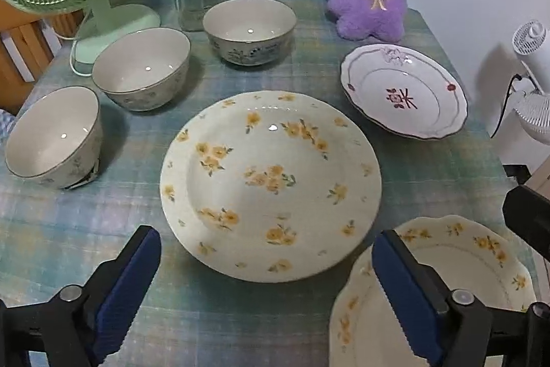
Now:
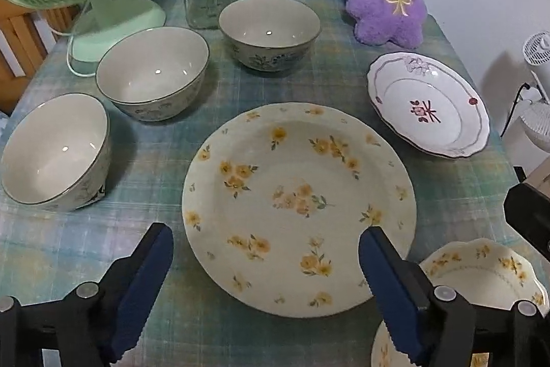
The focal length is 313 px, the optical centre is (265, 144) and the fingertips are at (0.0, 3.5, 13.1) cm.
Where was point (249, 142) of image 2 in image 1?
[224, 126]
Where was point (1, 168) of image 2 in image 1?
[6, 152]
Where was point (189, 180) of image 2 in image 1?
[167, 158]
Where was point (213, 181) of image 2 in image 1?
[189, 159]
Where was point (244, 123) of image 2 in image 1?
[221, 109]
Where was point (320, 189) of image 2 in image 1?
[290, 168]
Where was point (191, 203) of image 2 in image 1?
[168, 178]
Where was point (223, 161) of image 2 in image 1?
[199, 142]
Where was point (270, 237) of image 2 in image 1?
[240, 211]
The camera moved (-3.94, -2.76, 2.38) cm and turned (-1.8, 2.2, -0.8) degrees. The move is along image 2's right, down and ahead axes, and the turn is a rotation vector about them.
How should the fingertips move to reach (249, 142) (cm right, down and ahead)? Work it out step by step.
In image 1: (224, 126)
Lens distortion: small
Without the rotation = (224, 126) rotated by (1.8, -2.2, 0.8) degrees = (212, 115)
Parallax in x = 212 - 249 = -37 px
Pixels from centre = 212 - 265 = -53 px
Depth = (focal length * move right - pixels from centre * move ahead) / parallax = (313 * (-3.94) - (-53) * 2.38) / (-37) = (-1233.22 - (-126.14)) / (-37) = -1107.08 / (-37) = 29.9 cm
Right of the camera = (x - centre x) * depth / focal length = (249 - 265) * 29.9 / 313 = -1.5 cm
Down from the camera = (y - centre y) * depth / focal length = (142 - 144) * 29.9 / 313 = -0.2 cm
From the fingertips = (right, down, depth) - fingertips = (-1.5, -0.2, 29.9) - (0.0, 3.5, 13.1) = (-1.5, -3.7, 16.8) cm
Between the fingers? no
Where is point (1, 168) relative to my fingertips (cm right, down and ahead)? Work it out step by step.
In image 1: (6, 152)
Lens distortion: too large to triangulate
Estimated depth: about 21.5 cm
Right of the camera: about -24.6 cm
Down from the camera: about 2.2 cm
From the fingertips = (right, down, depth) - fingertips = (-24.6, 2.2, 21.5) - (0.0, 3.5, 13.1) = (-24.6, -1.3, 8.4) cm
Between the fingers? no
